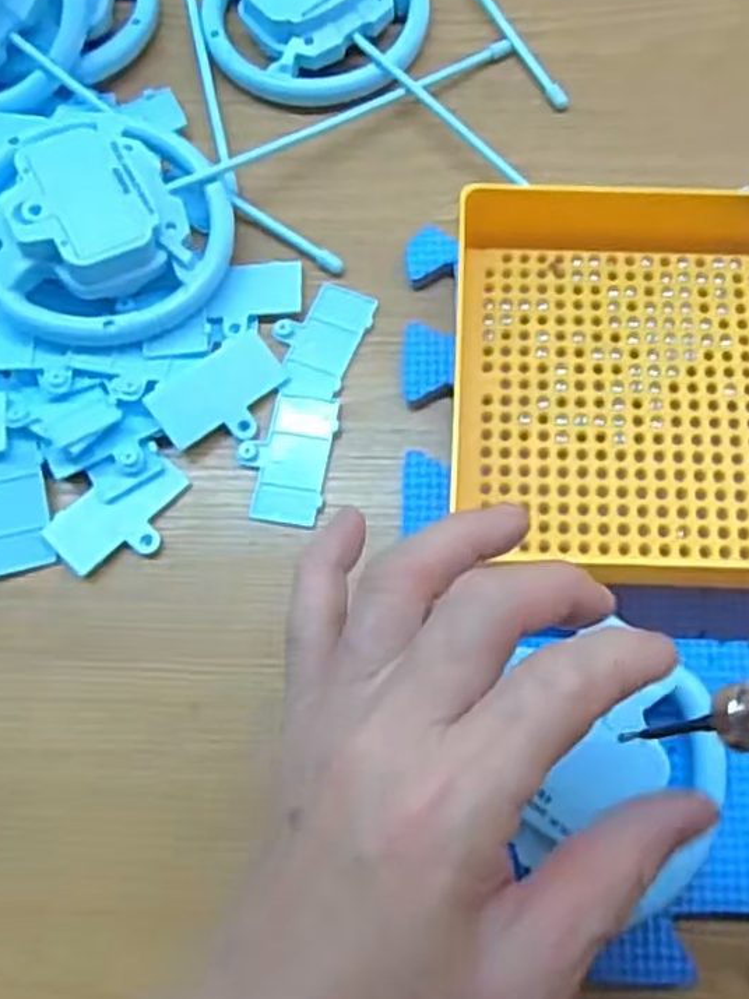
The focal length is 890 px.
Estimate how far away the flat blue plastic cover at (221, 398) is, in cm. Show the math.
Edges: (161, 430), (280, 362)
Real span ≈ 5.4 cm
Span in pixels = √((280 − 161)² + (430 − 362)²) = 137 px
Depth = focal length × real span / span in pixels = 890 × 5.4 / 137 = 35.1 cm
